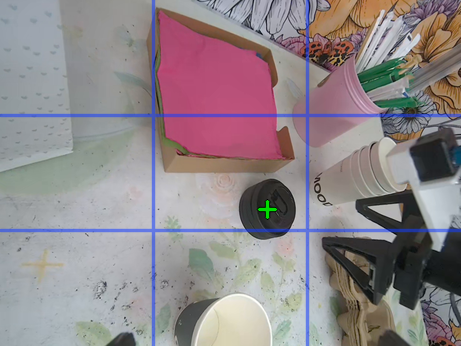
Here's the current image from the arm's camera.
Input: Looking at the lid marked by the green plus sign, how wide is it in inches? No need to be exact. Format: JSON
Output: {"estimate_in": 4}
